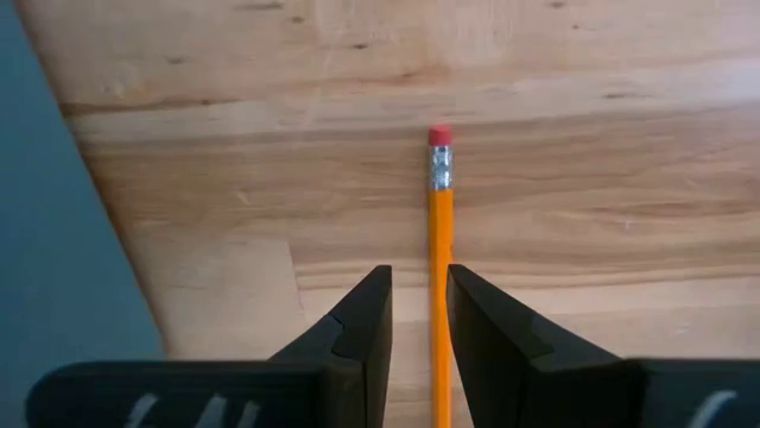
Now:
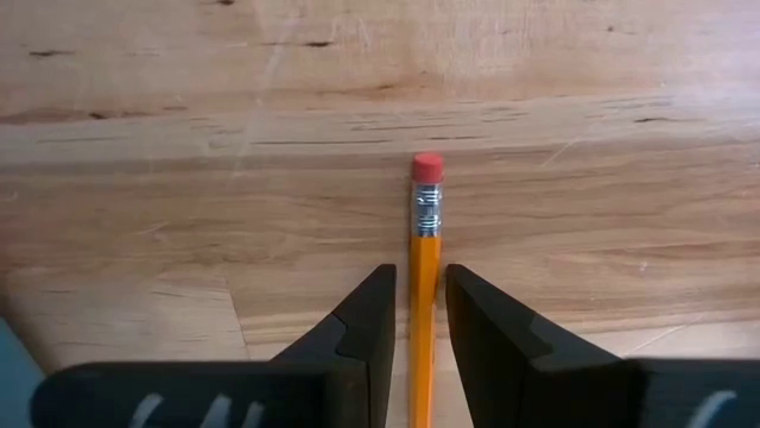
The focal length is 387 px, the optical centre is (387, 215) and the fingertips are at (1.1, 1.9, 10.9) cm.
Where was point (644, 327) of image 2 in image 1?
[636, 281]
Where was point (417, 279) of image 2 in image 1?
[435, 230]
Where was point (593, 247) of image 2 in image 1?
[582, 205]
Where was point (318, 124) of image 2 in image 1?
[360, 105]
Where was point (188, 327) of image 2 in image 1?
[254, 273]
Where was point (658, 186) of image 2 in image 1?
[630, 151]
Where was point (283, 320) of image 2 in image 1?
[329, 267]
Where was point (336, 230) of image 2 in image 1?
[372, 189]
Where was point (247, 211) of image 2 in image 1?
[305, 174]
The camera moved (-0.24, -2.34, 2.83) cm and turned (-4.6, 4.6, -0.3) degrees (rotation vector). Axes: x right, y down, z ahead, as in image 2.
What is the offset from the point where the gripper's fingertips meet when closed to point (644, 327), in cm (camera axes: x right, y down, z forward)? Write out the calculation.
In image 1: (636, 281)
Lens distortion: small
Corrected for the turn = (636, 281) rotated by (4.6, -4.6, 0.3) degrees = (592, 248)
Disparity in y = 248 - 327 = -79 px
Pixels from centre = 248 - 215 = 33 px
Depth = (focal length * move down - pixels from centre * move ahead) / disparity = (387 * (-2.34) - 33 * 2.83) / (-79) = (-905.58 - 93.39) / (-79) = -998.97 / (-79) = 12.6 cm
Right of the camera = (x - centre x) * depth / focal length = (644 - 387) * 12.6 / 387 = 8.4 cm
Down from the camera = (y - centre y) * depth / focal length = (327 - 215) * 12.6 / 387 = 3.6 cm
From the fingertips = (right, down, depth) - fingertips = (8.4, 3.6, 12.6) - (1.1, 1.9, 10.9) = (7.3, 1.7, 1.7) cm
Is that point where the fingertips would close? no
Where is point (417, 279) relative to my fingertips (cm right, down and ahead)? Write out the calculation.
In image 1: (435, 230)
Lens distortion: small
Corrected for the turn = (435, 230) rotated by (4.6, -4.6, 0.3) degrees = (404, 199)
Disparity in y = 199 - 279 = -80 px
Pixels from centre = 199 - 215 = -16 px
Depth = (focal length * move down - pixels from centre * move ahead) / disparity = (387 * (-2.34) - (-16) * 2.83) / (-80) = (-905.58 - (-45.28)) / (-80) = -860.3 / (-80) = 10.8 cm
Right of the camera = (x - centre x) * depth / focal length = (417 - 387) * 10.8 / 387 = 0.8 cm
Down from the camera = (y - centre y) * depth / focal length = (279 - 215) * 10.8 / 387 = 1.8 cm
From the fingertips = (right, down, depth) - fingertips = (0.8, 1.8, 10.8) - (1.1, 1.9, 10.9) = (-0.3, -0.1, -0.1) cm
Is that point where the fingertips would close? yes
